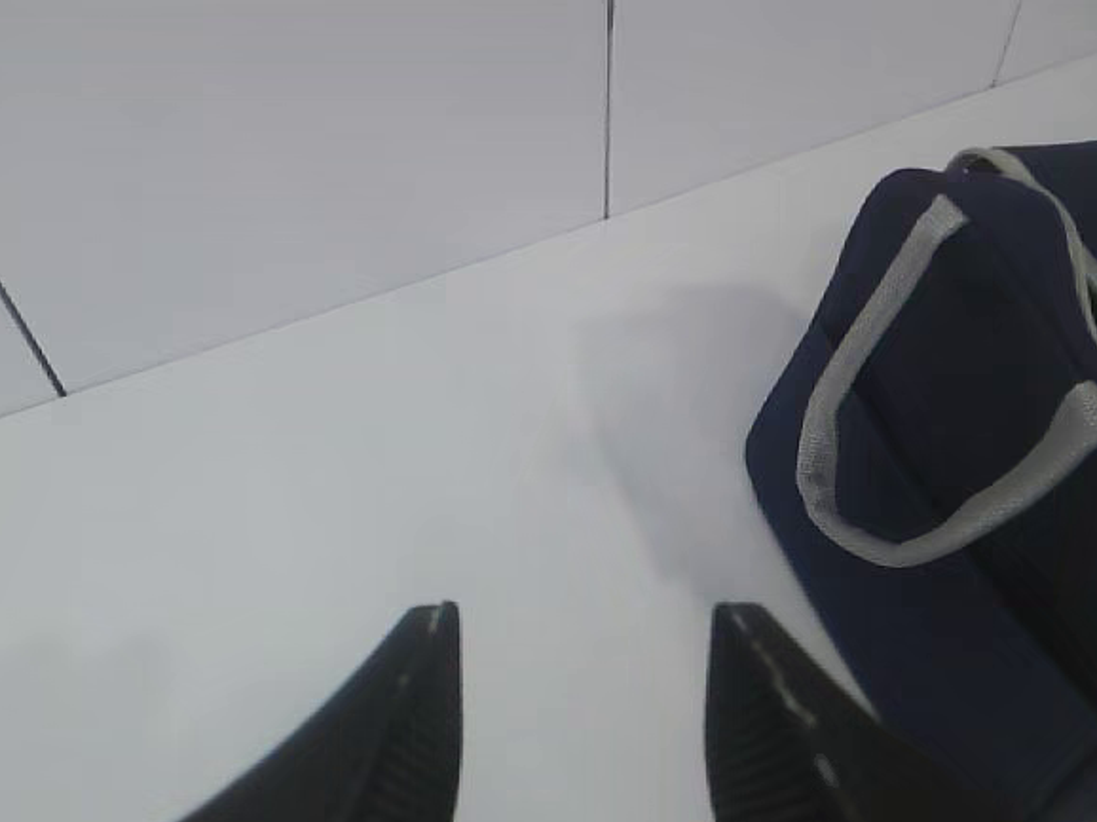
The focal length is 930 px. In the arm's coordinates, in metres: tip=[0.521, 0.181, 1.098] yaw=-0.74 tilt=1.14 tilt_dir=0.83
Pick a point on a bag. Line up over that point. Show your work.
Bag: pixel (961, 447)
Spot straight below the gripper: below the image
Gap right in the image ~ 0.145 m
Gap up in the image ~ 0.185 m
Image right, in the arm's axes = (cos(yaw), sin(yaw)) = (cos(-0.74), sin(-0.74)) = (0.738, -0.674)
Image up, in the arm's axes = (-sin(yaw), cos(yaw)) = (0.674, 0.738)
Move = gap right * image right + gap up * image up = 0.145 * (0.738, -0.674) + 0.185 * (0.674, 0.738) = (0.232, 0.039) m
Goal = tip + move = (0.521, 0.181) + (0.232, 0.039) = (0.753, 0.220) m
Length of the move = sqrt(0.232**2 + 0.039**2) = 0.235 m
Lined up already (within 0.02 m)? 0.235 >= 0.02, so no
